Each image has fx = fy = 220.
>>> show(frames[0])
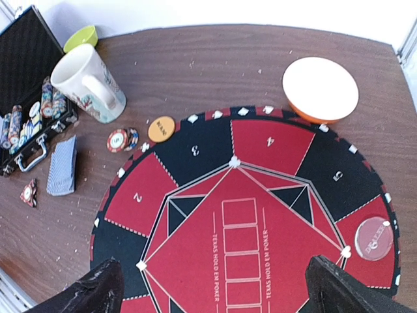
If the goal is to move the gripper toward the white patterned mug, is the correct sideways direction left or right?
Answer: left
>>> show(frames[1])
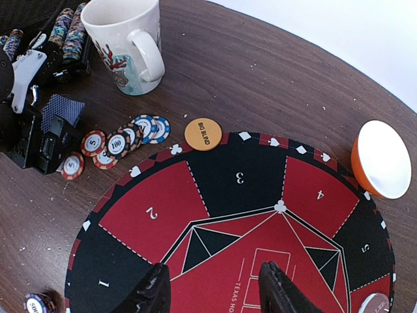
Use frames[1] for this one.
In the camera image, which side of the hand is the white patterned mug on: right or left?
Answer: left
